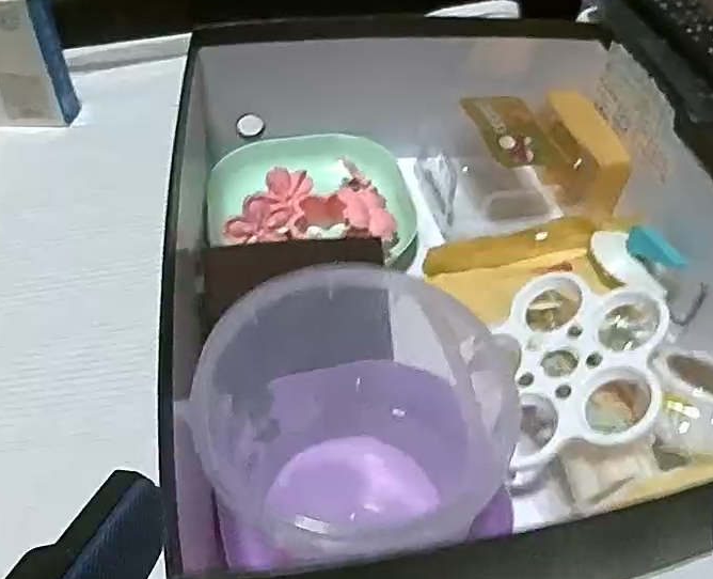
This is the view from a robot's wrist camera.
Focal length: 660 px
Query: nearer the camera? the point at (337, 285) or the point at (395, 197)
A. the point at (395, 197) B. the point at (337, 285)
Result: B
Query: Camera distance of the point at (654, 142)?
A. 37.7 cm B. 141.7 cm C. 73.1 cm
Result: A
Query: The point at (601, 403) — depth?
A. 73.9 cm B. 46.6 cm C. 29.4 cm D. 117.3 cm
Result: C
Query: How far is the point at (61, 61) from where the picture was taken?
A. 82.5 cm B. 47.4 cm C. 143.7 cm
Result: B
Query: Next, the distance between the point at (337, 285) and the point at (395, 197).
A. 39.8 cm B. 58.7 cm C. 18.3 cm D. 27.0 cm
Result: C
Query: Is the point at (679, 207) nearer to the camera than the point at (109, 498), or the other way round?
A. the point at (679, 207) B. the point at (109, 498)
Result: B
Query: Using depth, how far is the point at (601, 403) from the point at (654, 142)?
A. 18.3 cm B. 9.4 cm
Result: A
